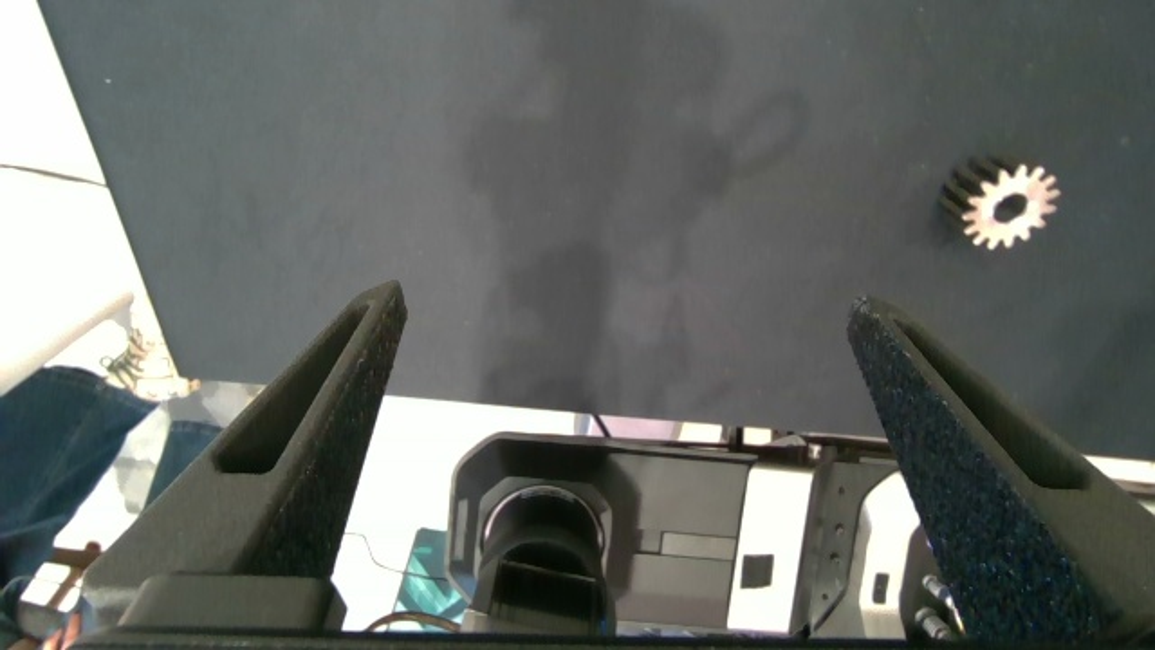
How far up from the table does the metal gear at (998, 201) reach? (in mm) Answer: 25
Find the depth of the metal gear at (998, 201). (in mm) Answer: 279
